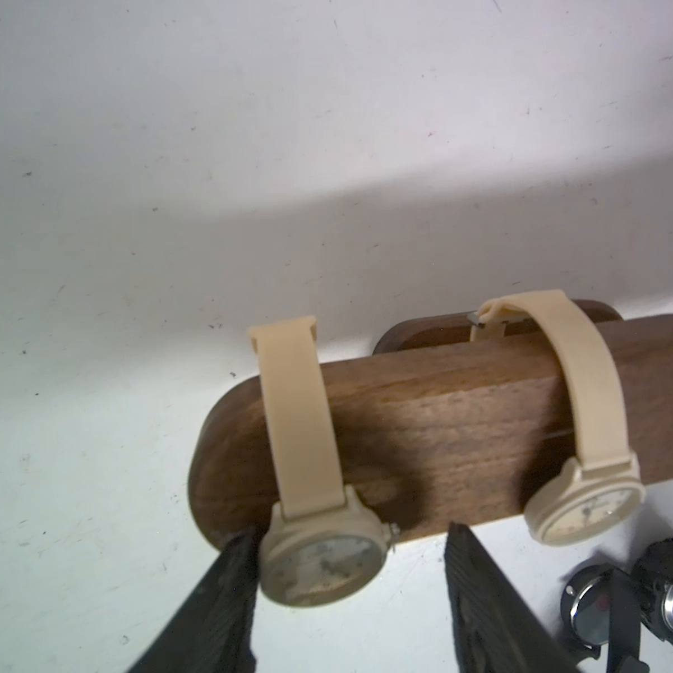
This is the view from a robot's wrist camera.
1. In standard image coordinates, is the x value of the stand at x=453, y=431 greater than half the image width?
yes
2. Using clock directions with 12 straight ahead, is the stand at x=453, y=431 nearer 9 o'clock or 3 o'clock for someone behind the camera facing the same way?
3 o'clock
